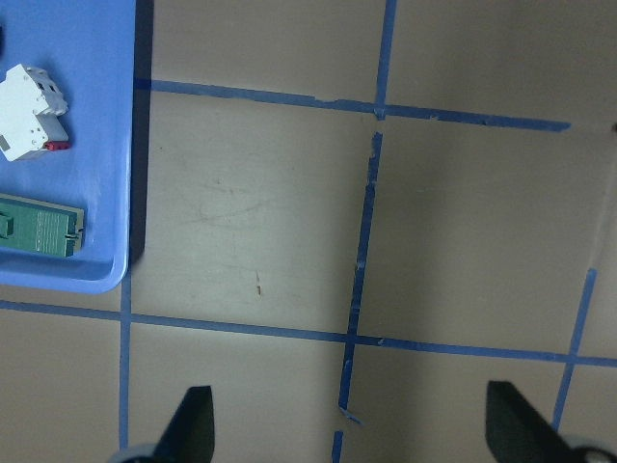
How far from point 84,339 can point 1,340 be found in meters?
0.089

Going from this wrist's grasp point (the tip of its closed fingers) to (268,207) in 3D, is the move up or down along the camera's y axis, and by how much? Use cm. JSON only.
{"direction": "up", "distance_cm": 8.1}

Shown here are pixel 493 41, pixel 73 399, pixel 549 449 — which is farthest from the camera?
pixel 73 399

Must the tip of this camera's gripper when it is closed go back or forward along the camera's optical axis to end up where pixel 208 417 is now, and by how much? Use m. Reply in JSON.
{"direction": "back", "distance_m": 0.020}

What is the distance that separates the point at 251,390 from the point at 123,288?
17.2 cm

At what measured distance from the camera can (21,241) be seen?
415 mm

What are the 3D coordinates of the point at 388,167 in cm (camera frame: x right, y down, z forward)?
(7.4, -6.2, 43.6)

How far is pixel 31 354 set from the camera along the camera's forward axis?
1.554 feet

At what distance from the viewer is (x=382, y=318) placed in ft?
1.536

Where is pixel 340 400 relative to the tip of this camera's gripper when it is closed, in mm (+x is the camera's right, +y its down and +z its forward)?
(19, 127, 327)

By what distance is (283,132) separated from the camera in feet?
1.408

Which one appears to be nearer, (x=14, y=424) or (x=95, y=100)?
(x=95, y=100)

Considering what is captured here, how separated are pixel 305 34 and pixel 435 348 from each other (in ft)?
1.124

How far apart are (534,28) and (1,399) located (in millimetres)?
665

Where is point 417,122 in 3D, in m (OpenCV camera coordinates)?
(0.101, -0.104, 0.428)

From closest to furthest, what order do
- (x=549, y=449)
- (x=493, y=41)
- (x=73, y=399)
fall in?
(x=549, y=449) < (x=493, y=41) < (x=73, y=399)

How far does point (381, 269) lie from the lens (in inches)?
18.01

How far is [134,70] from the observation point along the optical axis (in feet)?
1.346

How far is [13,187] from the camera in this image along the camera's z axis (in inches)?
17.02

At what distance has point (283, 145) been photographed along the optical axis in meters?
0.432

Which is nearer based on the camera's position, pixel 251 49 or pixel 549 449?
pixel 549 449

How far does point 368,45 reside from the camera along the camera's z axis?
16.28 inches

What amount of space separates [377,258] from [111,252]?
26.7 cm

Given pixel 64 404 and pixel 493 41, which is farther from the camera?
pixel 64 404

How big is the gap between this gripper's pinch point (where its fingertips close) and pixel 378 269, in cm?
30.3

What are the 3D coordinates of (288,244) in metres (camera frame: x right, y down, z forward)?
(-0.024, 0.014, 0.452)

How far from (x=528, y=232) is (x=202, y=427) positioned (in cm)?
40.9
